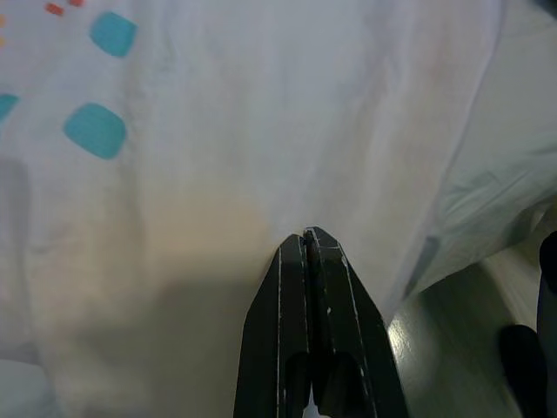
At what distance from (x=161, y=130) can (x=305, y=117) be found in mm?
49

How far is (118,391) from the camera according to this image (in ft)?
0.316

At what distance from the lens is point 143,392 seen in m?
0.097

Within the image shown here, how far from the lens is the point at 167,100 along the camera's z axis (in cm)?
12.1

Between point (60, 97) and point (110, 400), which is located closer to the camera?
point (110, 400)

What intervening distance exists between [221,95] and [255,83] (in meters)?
0.013

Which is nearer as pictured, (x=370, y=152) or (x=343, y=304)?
(x=343, y=304)

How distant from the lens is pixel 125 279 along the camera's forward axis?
0.355ft

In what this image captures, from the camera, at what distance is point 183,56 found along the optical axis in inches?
4.92

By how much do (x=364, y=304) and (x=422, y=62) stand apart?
0.113 metres

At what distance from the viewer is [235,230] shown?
0.115m

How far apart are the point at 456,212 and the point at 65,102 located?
242 mm

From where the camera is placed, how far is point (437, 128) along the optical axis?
0.138 m

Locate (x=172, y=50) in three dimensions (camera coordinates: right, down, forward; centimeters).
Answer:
(-3.8, -5.6, 12.6)

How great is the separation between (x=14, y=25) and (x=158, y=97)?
7.0 centimetres

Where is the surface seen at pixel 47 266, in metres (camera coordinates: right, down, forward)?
(-0.071, 0.018, 0.109)

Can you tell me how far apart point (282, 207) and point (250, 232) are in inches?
0.53

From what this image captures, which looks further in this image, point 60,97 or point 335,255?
point 60,97

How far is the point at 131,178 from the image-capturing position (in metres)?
0.116

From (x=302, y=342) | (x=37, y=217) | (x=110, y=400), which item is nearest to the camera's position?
(x=302, y=342)

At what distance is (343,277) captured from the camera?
0.256 feet

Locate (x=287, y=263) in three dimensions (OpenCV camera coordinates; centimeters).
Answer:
(0.2, 1.3, 8.6)

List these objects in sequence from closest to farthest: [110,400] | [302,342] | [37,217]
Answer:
1. [302,342]
2. [110,400]
3. [37,217]
